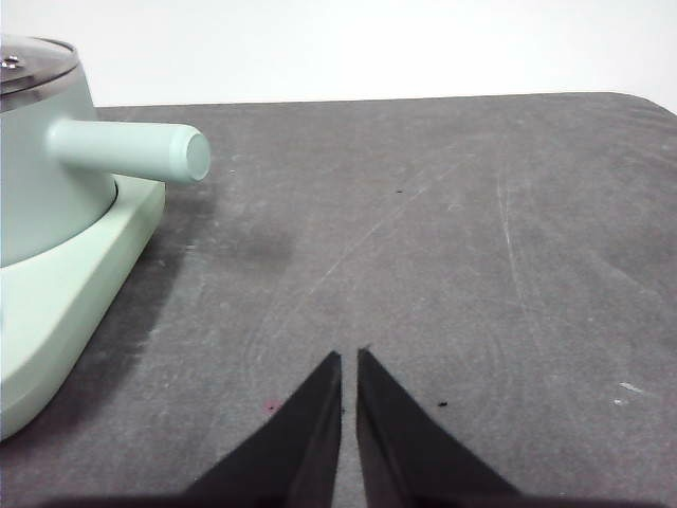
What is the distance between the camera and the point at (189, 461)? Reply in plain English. The point at (189, 461) appears at a camera distance of 8.9 in.
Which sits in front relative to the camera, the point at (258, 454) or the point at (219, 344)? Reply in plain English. In the depth comparison of the point at (258, 454) and the point at (219, 344), the closer one is the point at (258, 454).
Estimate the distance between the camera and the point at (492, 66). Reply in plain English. From where the picture was taken, the point at (492, 66) is about 26.5 in away.
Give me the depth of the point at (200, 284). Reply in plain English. In camera coordinates, the point at (200, 284) has a depth of 13.4 in.
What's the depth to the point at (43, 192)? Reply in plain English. The depth at the point at (43, 192) is 10.4 in.
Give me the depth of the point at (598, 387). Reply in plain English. The camera sees the point at (598, 387) at a depth of 10.2 in.
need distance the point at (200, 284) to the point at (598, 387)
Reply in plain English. As the crow flies, the point at (200, 284) to the point at (598, 387) is 10.2 in.
